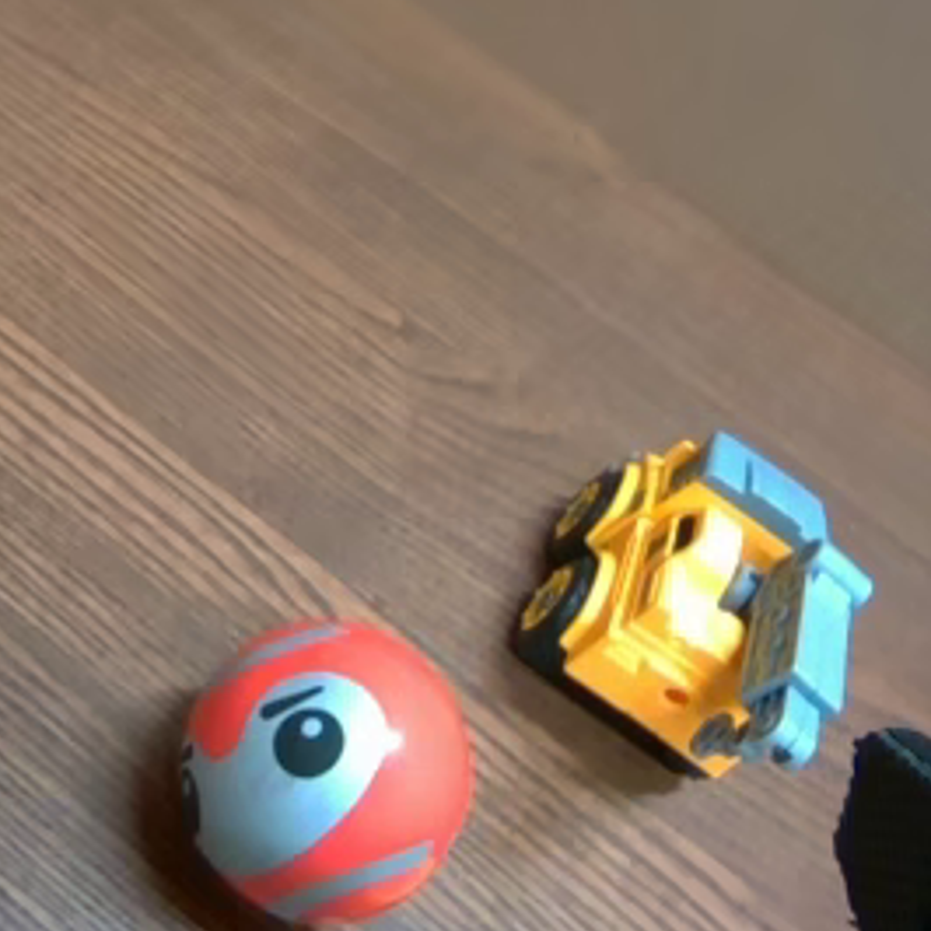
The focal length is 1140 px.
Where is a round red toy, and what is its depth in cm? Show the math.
Position in the image: (330, 750)
Edges: (327, 624), (327, 922)
Apparent span = 922 - 624 = 298 px
True span ≈ 5.4 cm
Distance from the camera = focal length × true span / apparent span = 1140 × 5.4 / 298 = 20.7 cm
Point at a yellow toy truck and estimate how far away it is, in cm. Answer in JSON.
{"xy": [694, 607], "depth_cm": 28.0}
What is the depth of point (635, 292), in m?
0.500
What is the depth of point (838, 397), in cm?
51.9
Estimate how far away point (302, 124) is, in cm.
46.7
